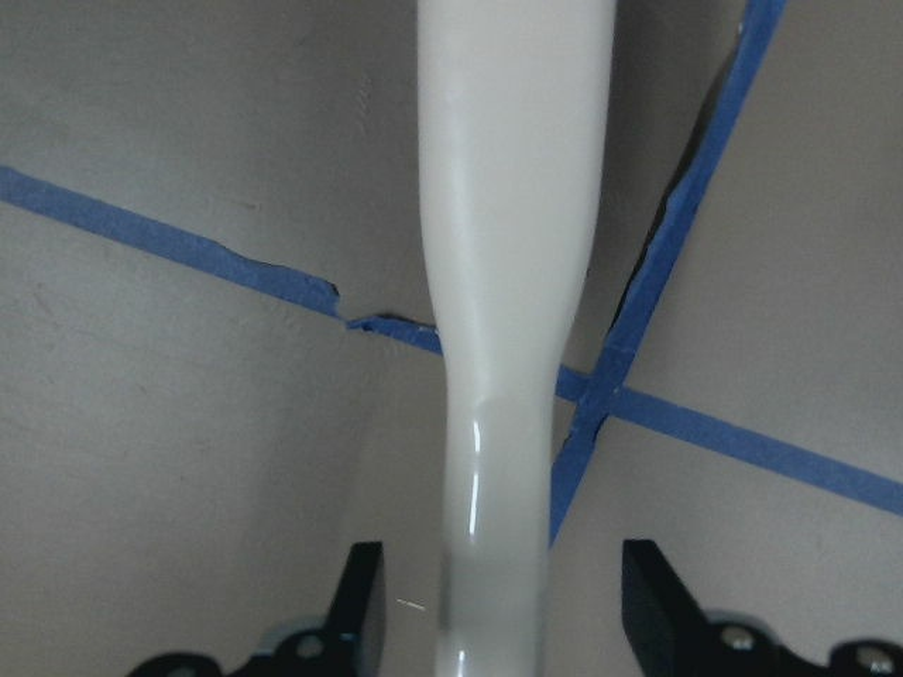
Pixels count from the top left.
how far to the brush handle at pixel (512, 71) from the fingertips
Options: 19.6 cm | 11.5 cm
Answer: 11.5 cm
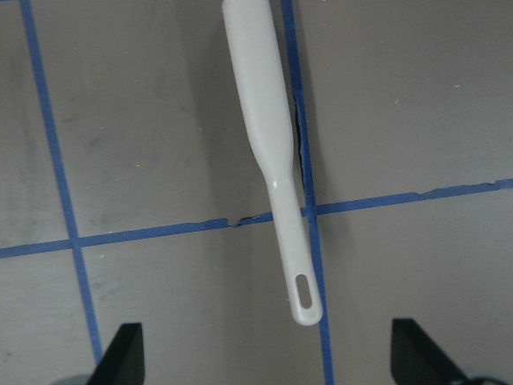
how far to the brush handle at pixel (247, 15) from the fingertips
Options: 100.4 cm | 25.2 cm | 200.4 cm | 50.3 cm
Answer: 25.2 cm
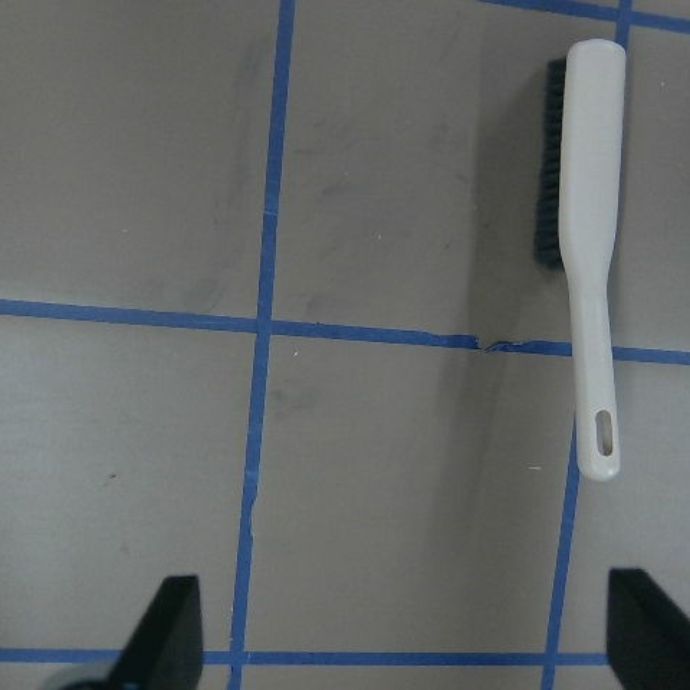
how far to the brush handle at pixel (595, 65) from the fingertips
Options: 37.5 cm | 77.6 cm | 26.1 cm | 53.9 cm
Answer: 37.5 cm
